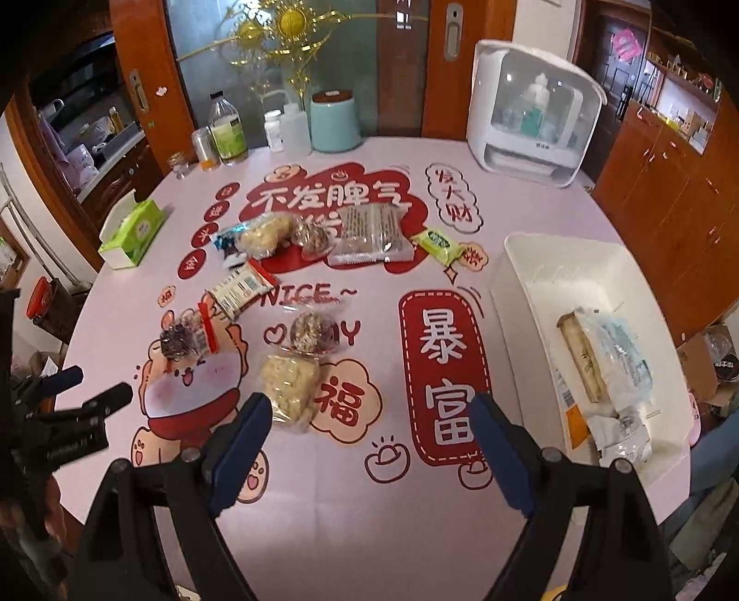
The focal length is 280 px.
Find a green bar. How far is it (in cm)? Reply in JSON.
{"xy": [436, 244], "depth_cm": 36.3}
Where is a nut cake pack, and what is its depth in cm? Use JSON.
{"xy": [312, 329], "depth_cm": 28.5}
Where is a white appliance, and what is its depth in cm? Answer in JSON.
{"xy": [530, 120], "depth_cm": 38.7}
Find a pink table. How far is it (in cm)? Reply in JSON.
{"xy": [370, 499], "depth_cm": 22.6}
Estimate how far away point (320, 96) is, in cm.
43.7
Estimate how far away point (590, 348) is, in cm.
25.9
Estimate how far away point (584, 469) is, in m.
0.060
